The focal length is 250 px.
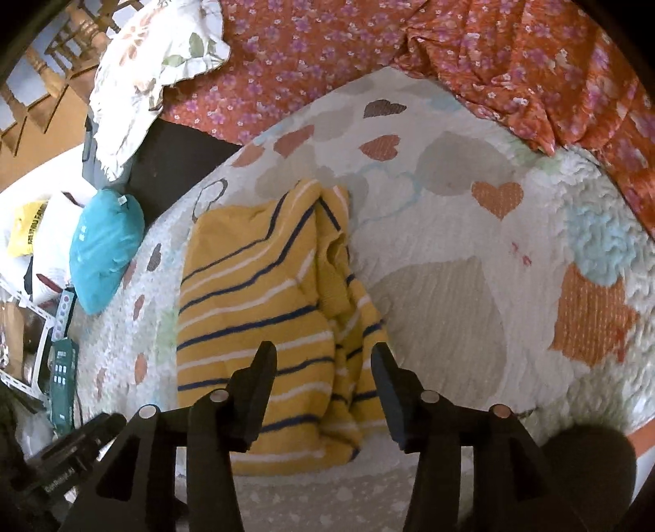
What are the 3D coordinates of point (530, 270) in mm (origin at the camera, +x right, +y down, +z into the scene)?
(169, -7, 152)

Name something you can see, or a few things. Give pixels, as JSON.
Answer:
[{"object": "orange floral cloth", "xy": [491, 61]}]

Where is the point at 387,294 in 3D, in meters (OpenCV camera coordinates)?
(0.056, 0.013, 0.212)

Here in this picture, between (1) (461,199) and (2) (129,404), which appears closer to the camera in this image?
(1) (461,199)

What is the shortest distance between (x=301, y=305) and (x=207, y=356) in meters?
0.101

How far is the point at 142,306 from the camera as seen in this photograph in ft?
1.423

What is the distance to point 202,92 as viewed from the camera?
0.400m

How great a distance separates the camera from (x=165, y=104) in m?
0.393

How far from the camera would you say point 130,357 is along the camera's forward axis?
37.6 cm

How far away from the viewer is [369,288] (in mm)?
223

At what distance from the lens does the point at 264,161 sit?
424 mm

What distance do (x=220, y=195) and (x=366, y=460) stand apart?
0.484 metres

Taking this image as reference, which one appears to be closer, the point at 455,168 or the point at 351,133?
the point at 455,168

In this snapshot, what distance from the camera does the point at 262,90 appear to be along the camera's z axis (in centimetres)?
43.3

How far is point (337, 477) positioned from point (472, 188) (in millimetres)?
295

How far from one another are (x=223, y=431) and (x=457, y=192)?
0.877 ft

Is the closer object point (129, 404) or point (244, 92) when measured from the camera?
point (129, 404)

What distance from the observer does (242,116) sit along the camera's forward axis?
1.575 ft
